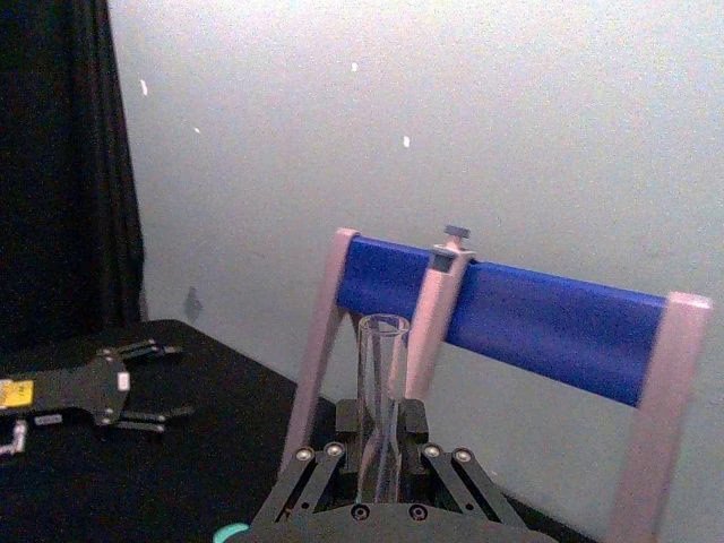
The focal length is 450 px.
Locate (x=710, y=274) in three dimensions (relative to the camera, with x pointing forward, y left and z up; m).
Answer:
(0.333, -0.265, -0.002)

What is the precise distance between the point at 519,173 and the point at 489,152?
0.123 ft

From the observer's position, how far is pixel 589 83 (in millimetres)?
364

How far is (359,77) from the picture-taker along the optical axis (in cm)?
51.7

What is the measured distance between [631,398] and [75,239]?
3.296 feet

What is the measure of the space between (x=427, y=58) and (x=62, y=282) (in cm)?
85.4

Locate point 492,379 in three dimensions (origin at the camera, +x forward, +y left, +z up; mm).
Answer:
(469, -141, -114)

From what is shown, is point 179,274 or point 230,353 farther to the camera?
point 179,274

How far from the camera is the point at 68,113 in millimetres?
867

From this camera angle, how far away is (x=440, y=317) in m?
0.330

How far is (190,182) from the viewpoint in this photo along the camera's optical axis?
2.613ft

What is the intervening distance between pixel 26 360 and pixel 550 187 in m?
0.804

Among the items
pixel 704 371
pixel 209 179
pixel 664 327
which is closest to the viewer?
pixel 664 327

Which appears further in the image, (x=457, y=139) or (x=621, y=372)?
(x=457, y=139)

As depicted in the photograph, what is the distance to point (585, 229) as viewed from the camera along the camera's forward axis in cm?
38.6

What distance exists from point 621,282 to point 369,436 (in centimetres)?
32.2

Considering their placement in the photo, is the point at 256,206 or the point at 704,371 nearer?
the point at 704,371

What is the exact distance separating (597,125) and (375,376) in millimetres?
335

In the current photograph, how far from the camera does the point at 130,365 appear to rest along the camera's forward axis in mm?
429

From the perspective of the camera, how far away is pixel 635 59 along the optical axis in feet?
1.122

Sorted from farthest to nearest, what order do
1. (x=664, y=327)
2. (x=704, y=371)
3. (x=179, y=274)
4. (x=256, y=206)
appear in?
(x=179, y=274) → (x=256, y=206) → (x=704, y=371) → (x=664, y=327)

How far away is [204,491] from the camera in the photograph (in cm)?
45.5

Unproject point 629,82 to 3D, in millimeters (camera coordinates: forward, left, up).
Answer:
(346, -212, 149)
